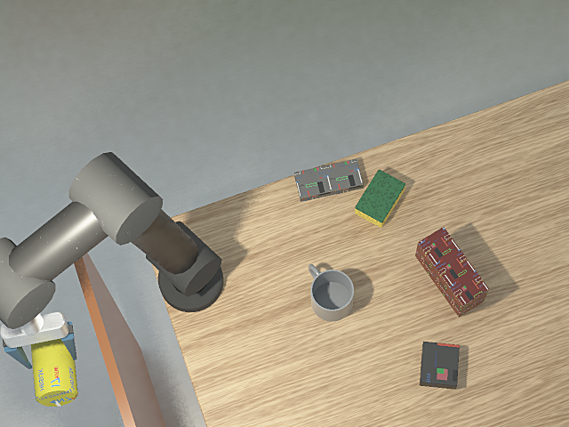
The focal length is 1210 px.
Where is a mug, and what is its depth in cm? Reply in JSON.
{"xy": [331, 294], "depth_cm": 251.3}
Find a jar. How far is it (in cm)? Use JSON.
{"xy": [53, 374], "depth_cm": 219.1}
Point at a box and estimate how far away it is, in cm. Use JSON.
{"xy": [439, 365], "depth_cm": 242.5}
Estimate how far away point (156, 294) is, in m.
3.448
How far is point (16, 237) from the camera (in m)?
3.524
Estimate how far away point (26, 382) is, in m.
3.368
